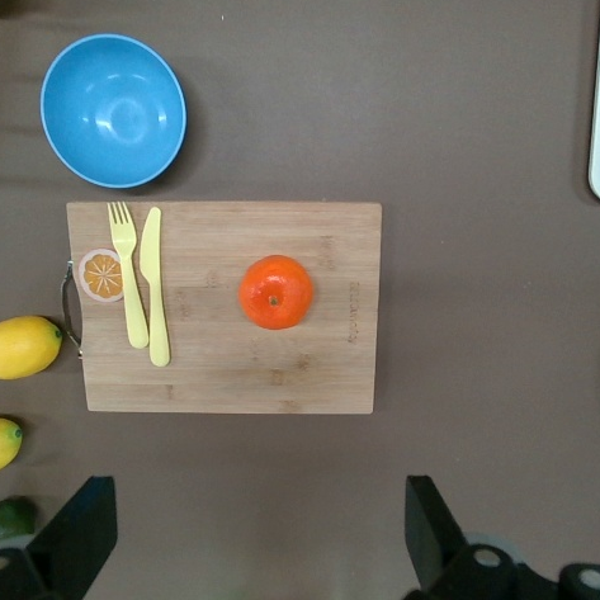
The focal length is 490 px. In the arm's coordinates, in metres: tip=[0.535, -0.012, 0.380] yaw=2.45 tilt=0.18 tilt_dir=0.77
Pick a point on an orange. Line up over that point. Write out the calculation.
Orange: pixel (277, 292)
Spot straight below the gripper: (288, 277)
Gap right in the picture ≈ -0.011 m
Gap up in the picture ≈ -0.013 m
Picture right, in the arm's axes = (cos(yaw), sin(yaw)) = (cos(2.45), sin(2.45)) = (-0.770, 0.638)
Picture up, in the arm's axes = (-sin(yaw), cos(yaw)) = (-0.638, -0.770)
Move = gap right × picture right + gap up × picture up = -0.011 × (-0.770, 0.638) + (-0.013) × (-0.638, -0.770) = (0.017, 0.003) m
Goal = tip + move = (0.535, -0.012) + (0.017, 0.003) = (0.552, -0.009) m
Length of the move = √(0.017² + 0.003²) = 0.017 m
Lined up already (within 0.02 m)? 0.017 < 0.02, so yes
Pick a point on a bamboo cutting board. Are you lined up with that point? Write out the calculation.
Bamboo cutting board: pixel (231, 365)
Spot straight below the gripper: (288, 277)
Gap right in the picture ≈ -0.067 m
Gap up in the picture ≈ -0.111 m
Picture right, in the arm's axes = (cos(yaw), sin(yaw)) = (cos(2.45), sin(2.45)) = (-0.770, 0.638)
Picture up, in the arm's axes = (-sin(yaw), cos(yaw)) = (-0.638, -0.770)
Move = gap right × picture right + gap up × picture up = -0.067 × (-0.770, 0.638) + (-0.111) × (-0.638, -0.770) = (0.122, 0.043) m
Goal = tip + move = (0.535, -0.012) + (0.122, 0.043) = (0.657, 0.031) m
Length of the move = √(0.122² + 0.043²) = 0.129 m
Lined up (within 0.02 m)? 0.129 ≥ 0.02, so no
